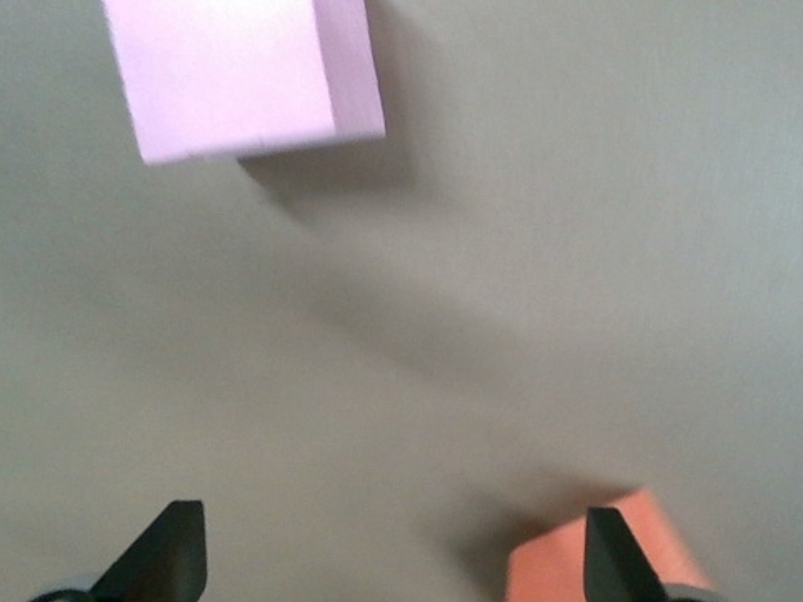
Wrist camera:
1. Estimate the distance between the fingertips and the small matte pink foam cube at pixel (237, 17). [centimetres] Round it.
Estimated at 15 centimetres.
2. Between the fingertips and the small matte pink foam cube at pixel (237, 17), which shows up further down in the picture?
The fingertips are further down in the picture.
